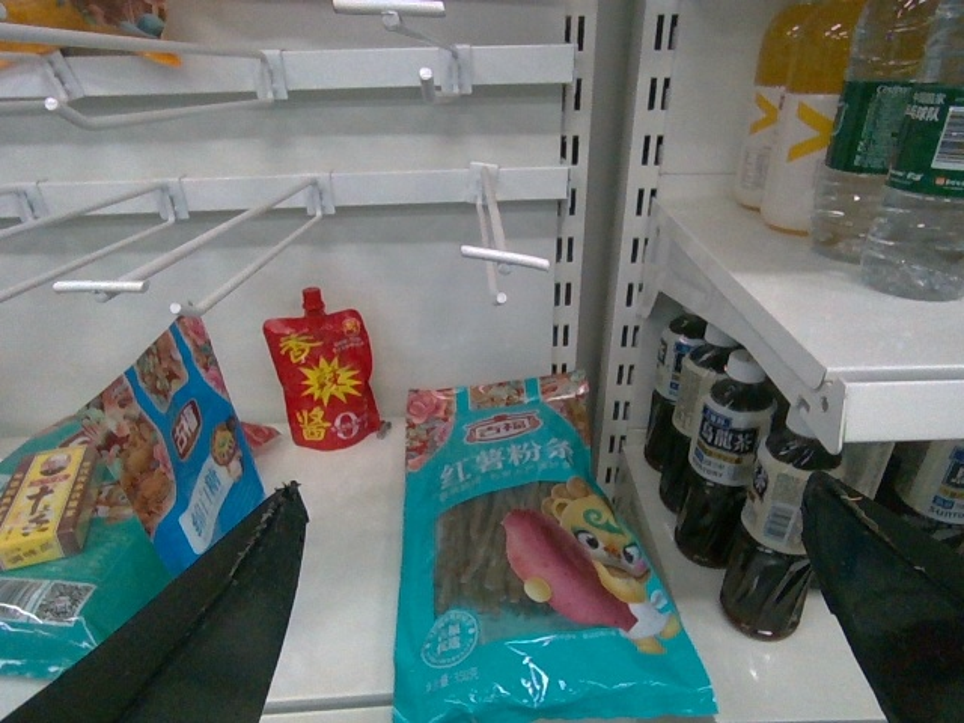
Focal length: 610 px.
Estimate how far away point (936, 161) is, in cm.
32.7
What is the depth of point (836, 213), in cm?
41.7
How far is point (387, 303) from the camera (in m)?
0.630
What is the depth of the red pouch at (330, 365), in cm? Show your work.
Physical size: about 9.4 cm
Endpoints: (279, 380), (371, 355)
Size in the image = sqrt((371 - 279)^2 + (380 - 355)^2) = 95 px
Distance from the camera = focal length * physical size / size in the image = 610 * 9.4 / 95 = 60.4 cm
